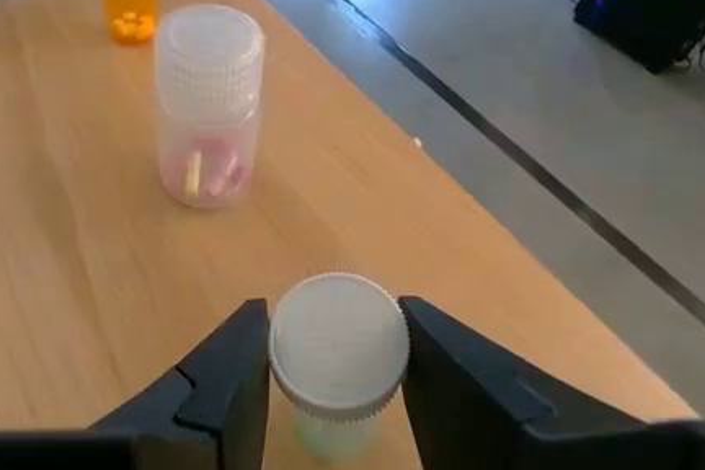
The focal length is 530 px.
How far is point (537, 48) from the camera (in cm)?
218.1
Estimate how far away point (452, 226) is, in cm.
20.2
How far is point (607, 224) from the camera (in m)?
1.620
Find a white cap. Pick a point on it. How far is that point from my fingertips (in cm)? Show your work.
Where the fingertips would meet: at (339, 319), depth: about 10.9 cm
White cap: at (338, 350), depth: about 9.1 cm
Forward = object depth - fingertip depth = 9.1 - 10.9 = -1.8 cm
Right of the fingertips: about -0.2 cm
Down from the fingertips: about 0.2 cm
Distance = sqrt(forward^2 + right^2 + down^2) = sqrt((-1.8)^2 + (-0.2)^2 + 0.2^2) = 1.8 cm
